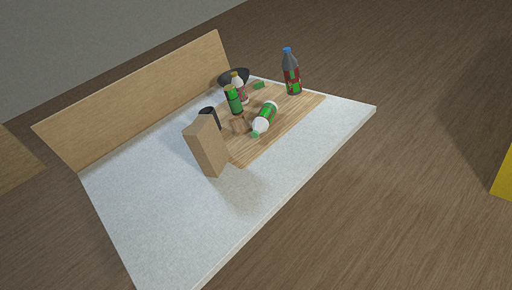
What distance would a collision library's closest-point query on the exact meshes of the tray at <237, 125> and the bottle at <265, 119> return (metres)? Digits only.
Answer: 0.022
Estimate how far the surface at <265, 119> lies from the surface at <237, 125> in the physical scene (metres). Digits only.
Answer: 0.156
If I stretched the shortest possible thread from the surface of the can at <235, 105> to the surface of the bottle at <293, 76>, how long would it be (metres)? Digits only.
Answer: 0.212
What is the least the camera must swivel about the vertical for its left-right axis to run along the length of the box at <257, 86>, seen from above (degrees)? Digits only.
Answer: 11
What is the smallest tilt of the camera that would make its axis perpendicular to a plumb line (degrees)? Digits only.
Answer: 38
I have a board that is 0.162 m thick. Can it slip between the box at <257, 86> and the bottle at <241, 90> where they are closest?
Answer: no
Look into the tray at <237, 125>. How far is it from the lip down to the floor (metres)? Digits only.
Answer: 0.010
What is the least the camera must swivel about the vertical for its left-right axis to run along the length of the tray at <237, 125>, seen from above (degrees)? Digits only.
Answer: 72
